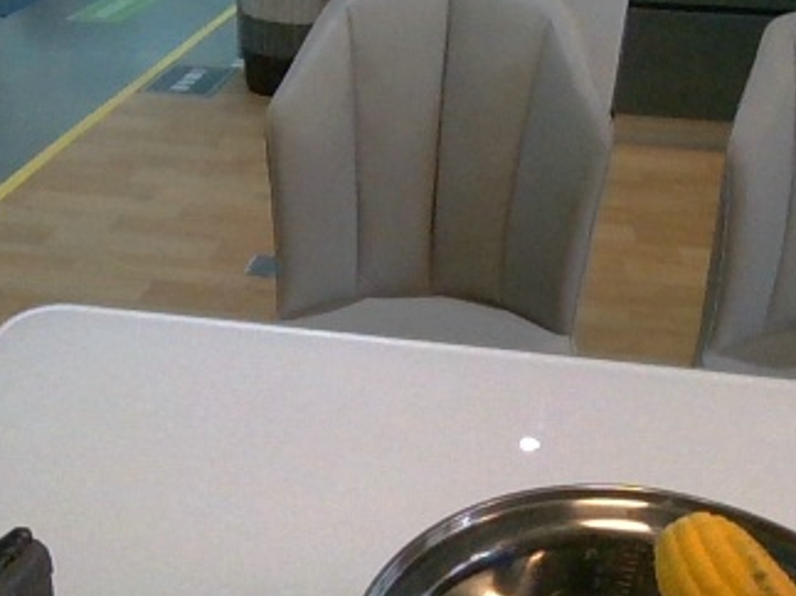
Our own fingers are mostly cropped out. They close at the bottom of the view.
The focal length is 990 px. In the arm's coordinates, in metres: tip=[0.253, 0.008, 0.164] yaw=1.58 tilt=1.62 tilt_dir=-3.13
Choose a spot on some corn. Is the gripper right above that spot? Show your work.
Corn: pixel (738, 589)
Spot straight below the gripper: below the picture
Offset right in the picture ≈ 0.110 m
Offset up in the picture ≈ 0.152 m
Picture right, in the arm's axes = (cos(yaw), sin(yaw)) = (cos(1.58), sin(1.58)) = (-0.009, 1.000)
Picture up, in the arm's axes = (-sin(yaw), cos(yaw)) = (-1.000, -0.009)
Move = offset right × picture right + offset up × picture up = 0.110 × (-0.009, 1.000) + 0.152 × (-1.000, -0.009) = (-0.153, 0.109) m
Goal = tip + move = (0.253, 0.008) + (-0.153, 0.109) = (0.100, 0.117) m
Length of the move = √((-0.153)² + 0.109²) = 0.188 m
Lined up (within 0.02 m)? 0.188 ≥ 0.02, so no
